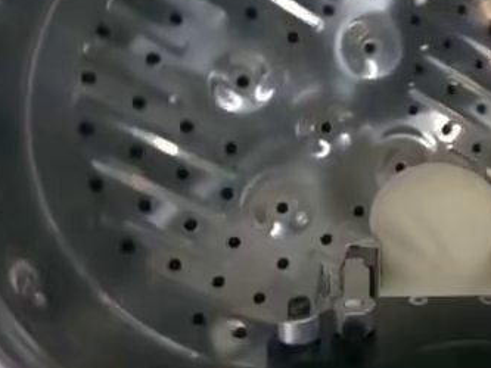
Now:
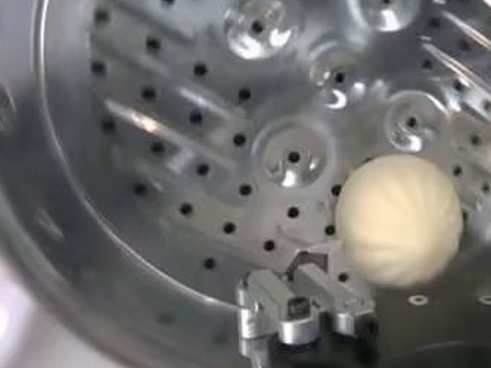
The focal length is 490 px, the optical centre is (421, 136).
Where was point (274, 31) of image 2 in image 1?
[259, 85]
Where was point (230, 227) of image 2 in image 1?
[219, 280]
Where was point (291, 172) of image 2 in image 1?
[279, 223]
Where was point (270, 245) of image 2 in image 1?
[260, 297]
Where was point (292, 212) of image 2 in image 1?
[282, 263]
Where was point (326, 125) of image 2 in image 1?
[313, 175]
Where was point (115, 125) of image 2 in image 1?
[103, 184]
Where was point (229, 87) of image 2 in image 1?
[215, 142]
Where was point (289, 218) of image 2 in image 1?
[279, 269]
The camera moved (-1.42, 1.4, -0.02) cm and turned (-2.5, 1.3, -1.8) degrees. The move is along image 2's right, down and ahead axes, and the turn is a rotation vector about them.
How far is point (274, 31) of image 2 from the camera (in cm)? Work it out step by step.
Match in image 1: (259, 85)
Lens distortion: small
With the camera's turn undone = (259, 85) rotated by (2.5, -1.3, 1.8) degrees = (248, 57)
Parallax in x = 248 − 274 = -26 px
Pixels from centre = 248 − 421 = -173 px
Depth = (focal length × move right − pixels from centre × move ahead) ÷ parallax = (490 × (-1.42) − (-173) × (-0.02)) ÷ (-26) = (-695.8 − 3.46) ÷ (-26) = -699.26 ÷ (-26) = 26.9 cm
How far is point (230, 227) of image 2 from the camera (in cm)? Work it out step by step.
Match in image 1: (219, 280)
Lens distortion: small
With the camera's turn undone = (219, 280) rotated by (2.5, -1.3, 1.8) degrees = (204, 252)
Parallax in x = 204 − 230 = -26 px
Pixels from centre = 204 − 421 = -217 px
Depth = (focal length × move right − pixels from centre × move ahead) ÷ parallax = (490 × (-1.42) − (-217) × (-0.02)) ÷ (-26) = (-695.8 − 4.34) ÷ (-26) = -700.14 ÷ (-26) = 26.9 cm
